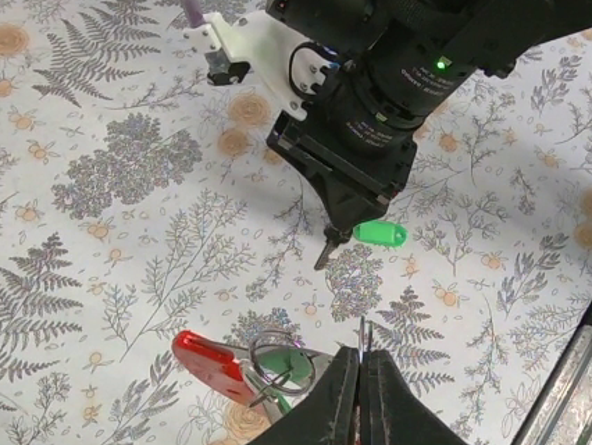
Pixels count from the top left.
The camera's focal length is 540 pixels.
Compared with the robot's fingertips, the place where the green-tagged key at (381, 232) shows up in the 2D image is higher.
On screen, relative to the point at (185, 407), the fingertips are higher.
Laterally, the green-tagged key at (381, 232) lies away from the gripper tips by 0.014 meters right.
